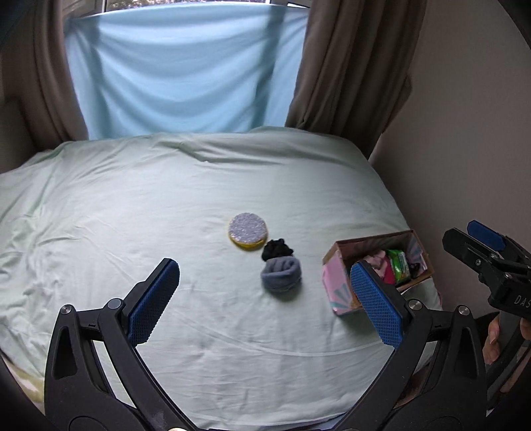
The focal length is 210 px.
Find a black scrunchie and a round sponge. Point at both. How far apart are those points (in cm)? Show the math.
Black scrunchie: at (277, 249), depth ≈ 52.9 cm
Round sponge: at (248, 230), depth ≈ 55.8 cm
Gap in the image plane ≈ 9.1 cm
Depth gap = 55.8 − 52.9 = 2.9 cm
Distance = √(gap in the image plane² + depth gap²) = √(9.1² + 2.9²) = 9.6 cm
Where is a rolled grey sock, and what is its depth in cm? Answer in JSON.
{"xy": [281, 274], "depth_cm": 44.9}
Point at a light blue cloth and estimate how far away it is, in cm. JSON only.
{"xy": [179, 69], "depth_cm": 70.6}
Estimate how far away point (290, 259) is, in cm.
47.9
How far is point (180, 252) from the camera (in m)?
0.491
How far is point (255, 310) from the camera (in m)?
0.427
